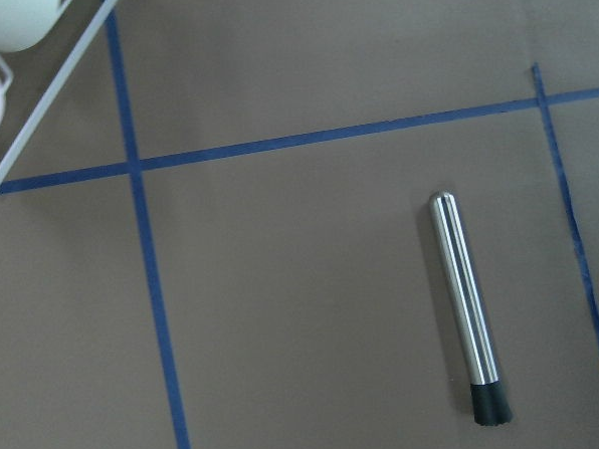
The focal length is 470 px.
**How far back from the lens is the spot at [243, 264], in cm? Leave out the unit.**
40.5

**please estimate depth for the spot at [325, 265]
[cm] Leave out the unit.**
41.7

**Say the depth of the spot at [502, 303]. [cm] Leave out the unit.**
44.3

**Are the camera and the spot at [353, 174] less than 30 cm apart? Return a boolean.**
False

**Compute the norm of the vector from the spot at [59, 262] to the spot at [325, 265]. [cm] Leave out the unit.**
22.0

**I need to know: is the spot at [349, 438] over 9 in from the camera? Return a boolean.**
True

